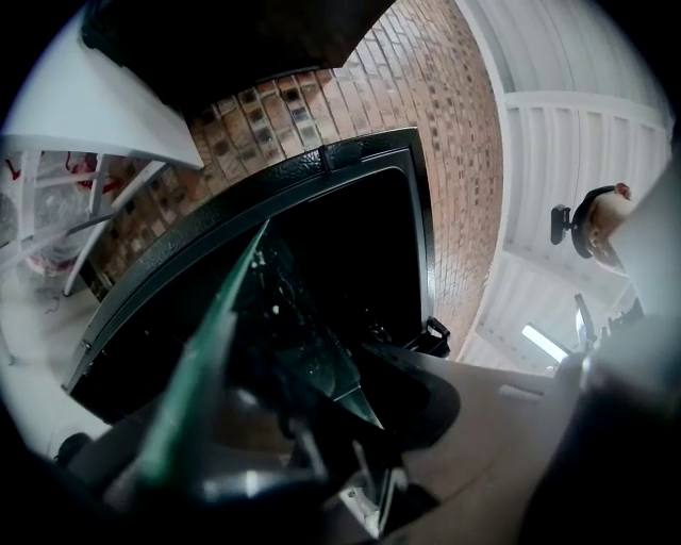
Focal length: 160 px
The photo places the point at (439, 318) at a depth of 1.258 metres.
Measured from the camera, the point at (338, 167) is 0.119 metres away.
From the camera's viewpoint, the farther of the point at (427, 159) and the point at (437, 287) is the point at (437, 287).
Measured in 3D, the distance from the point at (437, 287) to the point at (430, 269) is 0.953 metres.
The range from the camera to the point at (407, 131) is 0.124 metres.
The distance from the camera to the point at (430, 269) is 0.220 metres.
